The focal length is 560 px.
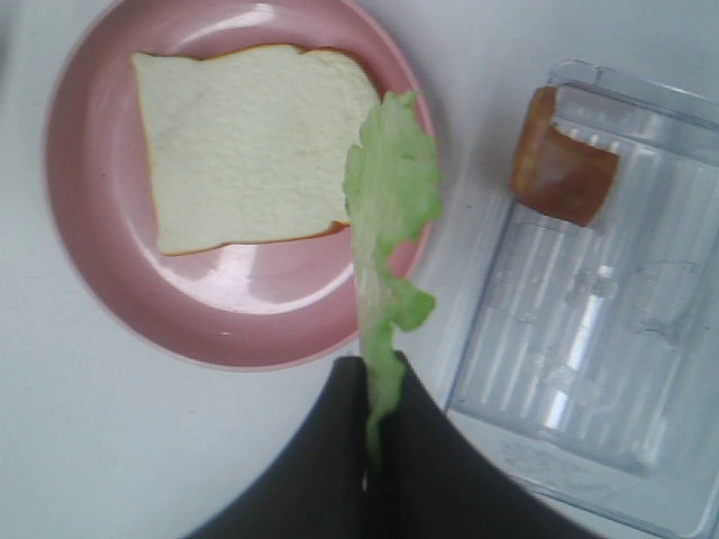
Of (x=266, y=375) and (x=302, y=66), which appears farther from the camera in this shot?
(x=266, y=375)

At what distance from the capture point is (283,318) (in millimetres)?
317

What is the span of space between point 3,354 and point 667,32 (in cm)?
41.5

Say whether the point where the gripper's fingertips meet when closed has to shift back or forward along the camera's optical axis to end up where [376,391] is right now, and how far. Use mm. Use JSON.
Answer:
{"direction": "back", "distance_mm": 19}

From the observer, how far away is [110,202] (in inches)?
12.49

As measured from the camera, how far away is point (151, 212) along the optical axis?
1.046 feet

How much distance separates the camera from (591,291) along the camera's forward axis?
30.9 centimetres

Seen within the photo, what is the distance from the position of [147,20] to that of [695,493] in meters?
0.391

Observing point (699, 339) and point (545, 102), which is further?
point (699, 339)

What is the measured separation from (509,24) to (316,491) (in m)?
0.287

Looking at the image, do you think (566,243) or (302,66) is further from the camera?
(566,243)

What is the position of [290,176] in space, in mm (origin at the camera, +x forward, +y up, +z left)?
(290, 38, 36)

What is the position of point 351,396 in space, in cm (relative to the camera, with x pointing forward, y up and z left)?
(9.7, -2.5, 0.1)

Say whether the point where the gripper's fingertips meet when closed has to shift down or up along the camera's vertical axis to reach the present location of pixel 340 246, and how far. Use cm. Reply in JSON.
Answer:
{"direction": "up", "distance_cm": 3.3}

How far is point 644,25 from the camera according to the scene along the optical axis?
0.295m

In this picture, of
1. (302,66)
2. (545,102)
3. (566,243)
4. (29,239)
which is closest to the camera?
(545,102)

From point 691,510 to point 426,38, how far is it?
0.971 feet

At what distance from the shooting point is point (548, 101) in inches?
8.98

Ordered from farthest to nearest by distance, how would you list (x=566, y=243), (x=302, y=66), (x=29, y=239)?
(x=29, y=239) > (x=566, y=243) > (x=302, y=66)

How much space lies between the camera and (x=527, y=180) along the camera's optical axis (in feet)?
0.760

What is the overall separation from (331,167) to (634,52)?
16.8 cm

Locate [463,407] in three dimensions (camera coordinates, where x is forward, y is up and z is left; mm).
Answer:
(319, -89, -59)

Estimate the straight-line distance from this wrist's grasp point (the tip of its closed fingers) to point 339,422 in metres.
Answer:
0.032

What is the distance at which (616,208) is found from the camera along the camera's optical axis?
30.4 cm

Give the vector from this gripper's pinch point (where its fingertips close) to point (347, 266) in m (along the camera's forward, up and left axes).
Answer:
(0.193, 0.022, 0.007)

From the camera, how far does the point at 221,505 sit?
338 mm

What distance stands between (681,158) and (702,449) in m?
0.158
